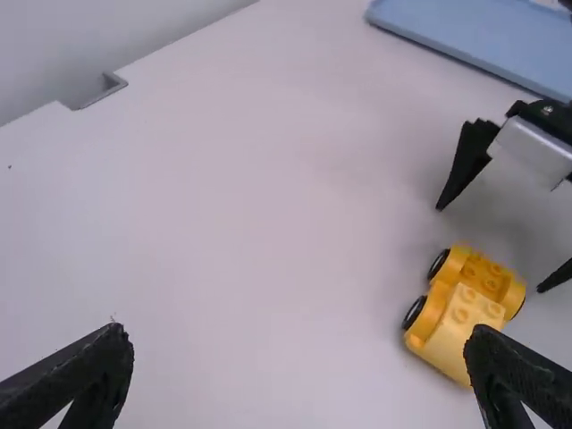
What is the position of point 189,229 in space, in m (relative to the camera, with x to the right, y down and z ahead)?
(-0.082, 0.009, 0.274)

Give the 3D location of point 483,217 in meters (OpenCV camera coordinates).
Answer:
(0.172, 0.000, 0.314)

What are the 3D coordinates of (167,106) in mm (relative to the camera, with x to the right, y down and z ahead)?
(-130, -114, 357)

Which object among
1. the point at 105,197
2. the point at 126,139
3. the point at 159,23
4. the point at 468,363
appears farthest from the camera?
the point at 159,23

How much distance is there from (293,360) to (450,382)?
0.340ft

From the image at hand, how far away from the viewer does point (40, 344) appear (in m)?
0.213

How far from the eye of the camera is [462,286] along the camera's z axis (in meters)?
0.225

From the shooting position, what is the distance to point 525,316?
0.260m

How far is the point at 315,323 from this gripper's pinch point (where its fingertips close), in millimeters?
151

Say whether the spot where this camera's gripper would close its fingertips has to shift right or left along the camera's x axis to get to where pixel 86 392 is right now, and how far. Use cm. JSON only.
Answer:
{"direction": "left", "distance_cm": 4.9}

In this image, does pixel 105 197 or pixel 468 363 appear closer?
pixel 468 363

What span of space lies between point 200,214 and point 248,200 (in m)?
0.041

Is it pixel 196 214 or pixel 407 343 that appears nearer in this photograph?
pixel 407 343

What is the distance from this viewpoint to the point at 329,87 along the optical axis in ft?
1.334

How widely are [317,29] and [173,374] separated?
465 millimetres

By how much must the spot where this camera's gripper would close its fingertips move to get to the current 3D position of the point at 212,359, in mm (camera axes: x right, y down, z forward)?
(-52, 55, 124)

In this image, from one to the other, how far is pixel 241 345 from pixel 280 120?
230 millimetres

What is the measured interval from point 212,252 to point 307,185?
105 millimetres

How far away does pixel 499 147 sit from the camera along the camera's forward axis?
20.1cm

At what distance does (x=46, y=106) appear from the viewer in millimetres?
342

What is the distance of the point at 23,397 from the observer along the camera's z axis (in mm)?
60

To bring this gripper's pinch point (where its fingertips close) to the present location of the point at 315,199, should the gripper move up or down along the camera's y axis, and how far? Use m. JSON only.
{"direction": "up", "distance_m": 0.050}

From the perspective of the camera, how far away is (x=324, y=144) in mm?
348

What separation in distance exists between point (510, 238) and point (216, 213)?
0.834ft

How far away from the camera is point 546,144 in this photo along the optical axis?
0.600ft

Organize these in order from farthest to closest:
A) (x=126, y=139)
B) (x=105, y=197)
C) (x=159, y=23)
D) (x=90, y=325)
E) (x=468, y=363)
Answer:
(x=159, y=23)
(x=126, y=139)
(x=105, y=197)
(x=90, y=325)
(x=468, y=363)

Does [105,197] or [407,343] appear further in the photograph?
[105,197]
